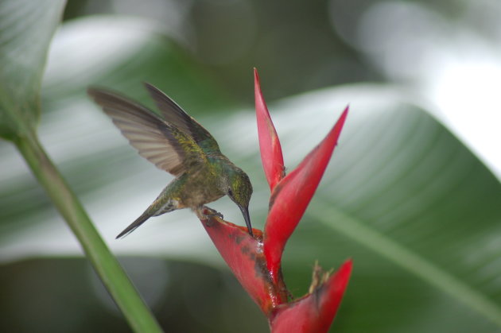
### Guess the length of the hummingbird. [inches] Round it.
Around 5 inches

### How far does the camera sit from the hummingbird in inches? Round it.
Around 21 inches

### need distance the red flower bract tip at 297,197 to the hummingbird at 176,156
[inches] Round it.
Around 5 inches

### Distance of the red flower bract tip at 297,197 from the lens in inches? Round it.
Around 16 inches

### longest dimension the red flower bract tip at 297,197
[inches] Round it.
Around 3 inches

